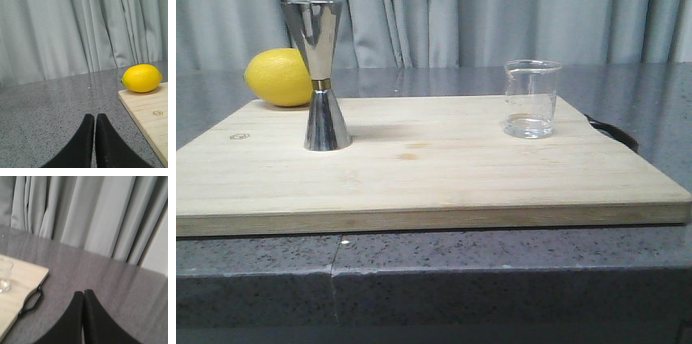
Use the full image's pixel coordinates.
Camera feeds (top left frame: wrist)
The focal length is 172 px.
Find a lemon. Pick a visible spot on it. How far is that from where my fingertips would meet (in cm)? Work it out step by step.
Where the fingertips would meet: at (94, 125), depth ≈ 11.6 cm
Lemon: at (142, 77), depth ≈ 37.3 cm
Forward = object depth - fingertip depth = 37.3 - 11.6 = 25.7 cm
Right of the fingertips ≈ 10.2 cm
Down from the fingertips ≈ -3.1 cm
Total distance = √(forward² + right² + down²) = √(25.7² + 10.2² + (-3.1)²) = 27.8 cm
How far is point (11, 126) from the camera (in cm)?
38.5
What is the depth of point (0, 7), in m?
0.63
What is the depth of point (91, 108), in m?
0.41
